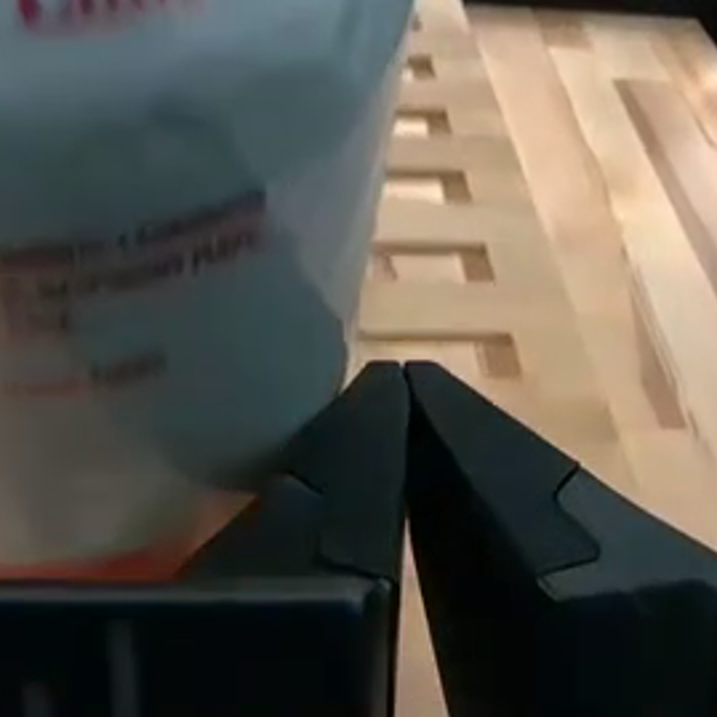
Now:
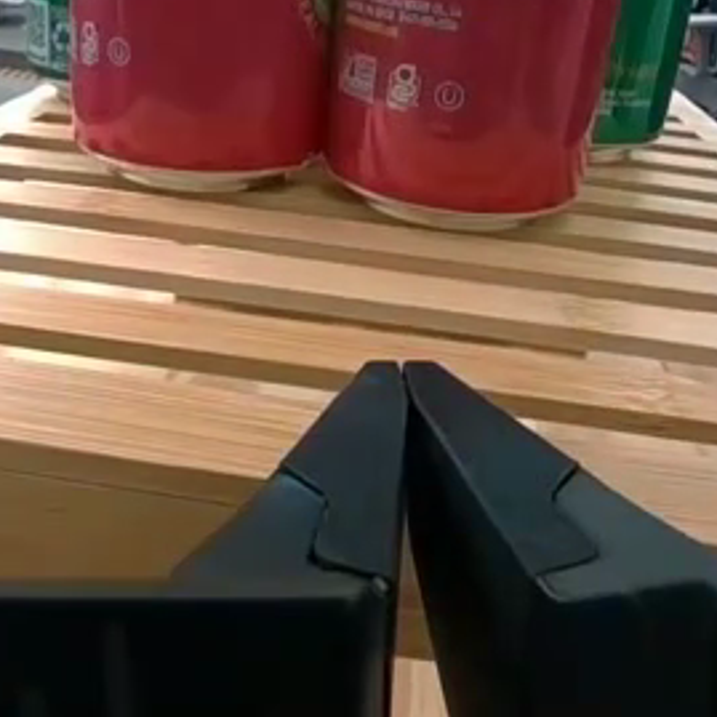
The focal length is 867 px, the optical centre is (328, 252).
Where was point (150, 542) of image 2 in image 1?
out of view
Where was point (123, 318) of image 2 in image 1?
out of view
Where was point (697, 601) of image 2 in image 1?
on the gripper
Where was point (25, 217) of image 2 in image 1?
out of view
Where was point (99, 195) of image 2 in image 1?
out of view
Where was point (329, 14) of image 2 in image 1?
out of view
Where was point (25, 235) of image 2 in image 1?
out of view
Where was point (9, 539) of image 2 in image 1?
out of view
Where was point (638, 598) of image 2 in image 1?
on the gripper
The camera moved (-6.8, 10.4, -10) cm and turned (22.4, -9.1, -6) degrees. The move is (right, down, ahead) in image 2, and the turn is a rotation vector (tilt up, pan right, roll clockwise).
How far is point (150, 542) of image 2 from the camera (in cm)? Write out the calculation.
Same point in image 1: out of view, so can't triangulate
Depth ≈ 11.3 cm
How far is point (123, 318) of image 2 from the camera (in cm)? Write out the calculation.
Same point in image 1: out of view, so can't triangulate
Depth ≈ 14.6 cm
